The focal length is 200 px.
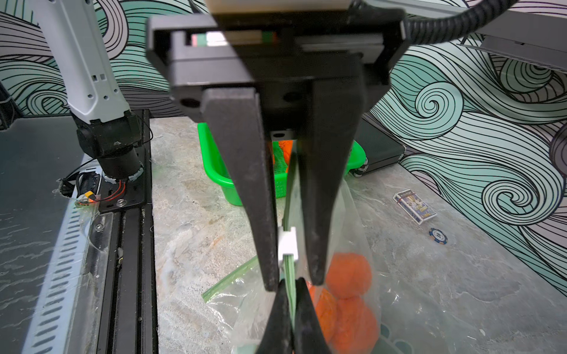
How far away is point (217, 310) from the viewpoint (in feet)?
0.953

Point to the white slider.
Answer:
(287,243)

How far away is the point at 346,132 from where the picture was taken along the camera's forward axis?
0.075m

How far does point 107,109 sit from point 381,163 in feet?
2.107

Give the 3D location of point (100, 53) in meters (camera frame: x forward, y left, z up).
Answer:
(0.291, 0.275, 0.167)

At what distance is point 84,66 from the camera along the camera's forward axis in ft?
0.922

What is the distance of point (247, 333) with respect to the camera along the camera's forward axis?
275 mm

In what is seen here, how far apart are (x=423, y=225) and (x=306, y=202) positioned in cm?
53.4

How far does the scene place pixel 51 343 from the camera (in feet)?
0.774

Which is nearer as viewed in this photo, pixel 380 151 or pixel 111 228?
pixel 111 228

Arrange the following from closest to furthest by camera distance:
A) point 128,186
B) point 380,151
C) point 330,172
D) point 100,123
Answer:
point 330,172, point 100,123, point 128,186, point 380,151

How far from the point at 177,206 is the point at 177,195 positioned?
0.029 m

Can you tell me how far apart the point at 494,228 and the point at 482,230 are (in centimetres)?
2.6

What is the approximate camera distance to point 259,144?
7.1 centimetres

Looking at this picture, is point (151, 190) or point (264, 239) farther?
point (151, 190)

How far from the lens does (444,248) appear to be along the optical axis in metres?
0.457

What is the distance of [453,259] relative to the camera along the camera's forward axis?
1.441 ft

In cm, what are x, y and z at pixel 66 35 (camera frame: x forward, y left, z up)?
(25.6, 28.7, 16.9)
